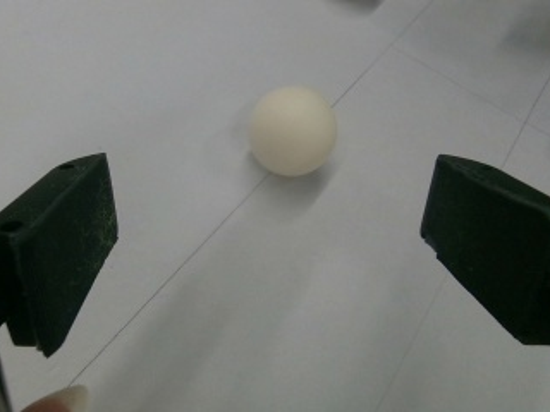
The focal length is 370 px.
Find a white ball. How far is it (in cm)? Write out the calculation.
Pixel: (294, 119)
Edges: (293, 88), (293, 175)
Apparent size = 175 - 88 = 87 px
True size: about 3.7 cm
Depth = focal length * true size / apparent size = 370 * 3.7 / 87 = 15.7 cm
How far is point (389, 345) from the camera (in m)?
0.147
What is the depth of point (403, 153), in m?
0.196
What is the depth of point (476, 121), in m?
0.214
